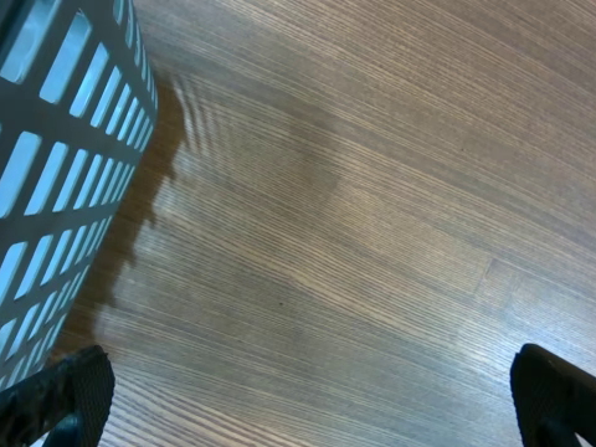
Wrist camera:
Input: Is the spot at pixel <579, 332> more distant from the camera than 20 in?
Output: No.
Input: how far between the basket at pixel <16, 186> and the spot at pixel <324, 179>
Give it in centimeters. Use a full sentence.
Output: The 3D distance between the basket at pixel <16, 186> and the spot at pixel <324, 179> comes to 24.7 cm.
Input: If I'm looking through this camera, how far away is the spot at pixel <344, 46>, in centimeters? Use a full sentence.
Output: From where the picture was taken, the spot at pixel <344, 46> is about 34.0 cm away.
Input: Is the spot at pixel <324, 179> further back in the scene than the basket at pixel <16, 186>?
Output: Yes.
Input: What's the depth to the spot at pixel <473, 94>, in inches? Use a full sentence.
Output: In this image, the depth of the spot at pixel <473, 94> is roughly 14.0 in.
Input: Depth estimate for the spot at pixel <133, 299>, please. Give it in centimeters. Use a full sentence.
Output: From the viewpoint of this photo, the spot at pixel <133, 299> is 32.7 cm away.
